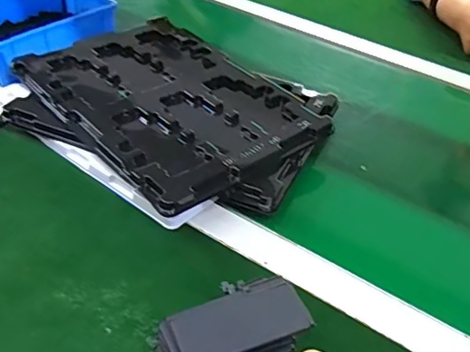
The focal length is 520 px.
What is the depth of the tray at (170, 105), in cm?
60.0
